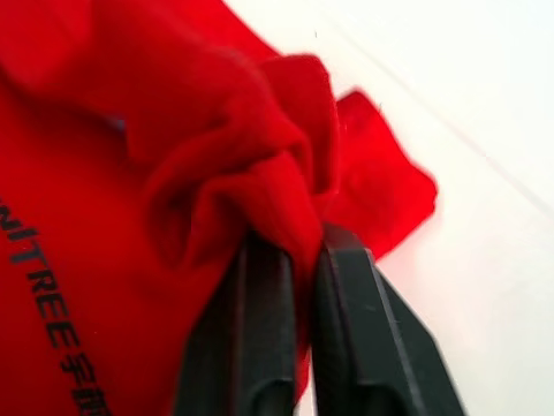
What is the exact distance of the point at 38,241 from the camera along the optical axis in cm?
11.6

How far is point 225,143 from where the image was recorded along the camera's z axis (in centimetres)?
7.6

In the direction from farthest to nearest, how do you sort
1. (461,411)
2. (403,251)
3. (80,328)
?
(403,251)
(80,328)
(461,411)

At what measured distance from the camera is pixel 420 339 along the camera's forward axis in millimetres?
63

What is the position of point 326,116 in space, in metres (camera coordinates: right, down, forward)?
(0.010, -0.019, 0.092)

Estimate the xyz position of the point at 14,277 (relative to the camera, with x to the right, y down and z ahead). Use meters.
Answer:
(-0.067, 0.018, 0.113)

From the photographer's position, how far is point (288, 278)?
0.219ft

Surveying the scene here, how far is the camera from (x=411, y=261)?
14.9 centimetres

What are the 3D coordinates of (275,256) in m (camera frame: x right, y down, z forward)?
(0.000, 0.007, 0.069)

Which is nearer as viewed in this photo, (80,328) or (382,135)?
(80,328)

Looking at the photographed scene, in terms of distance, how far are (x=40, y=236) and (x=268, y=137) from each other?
0.076 meters

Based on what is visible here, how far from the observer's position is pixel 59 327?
0.348 feet

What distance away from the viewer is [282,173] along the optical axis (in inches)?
2.79

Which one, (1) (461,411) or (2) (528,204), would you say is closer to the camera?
(1) (461,411)

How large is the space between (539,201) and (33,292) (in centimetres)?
16.9

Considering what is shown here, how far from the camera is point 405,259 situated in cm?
14.9

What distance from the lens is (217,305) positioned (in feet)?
0.211

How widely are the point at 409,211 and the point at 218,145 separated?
10.0 cm

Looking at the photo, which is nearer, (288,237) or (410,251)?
(288,237)

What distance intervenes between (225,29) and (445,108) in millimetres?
96

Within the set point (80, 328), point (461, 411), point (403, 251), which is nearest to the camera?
point (461, 411)

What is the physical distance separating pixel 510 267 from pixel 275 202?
11.7 centimetres

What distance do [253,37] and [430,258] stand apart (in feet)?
0.373
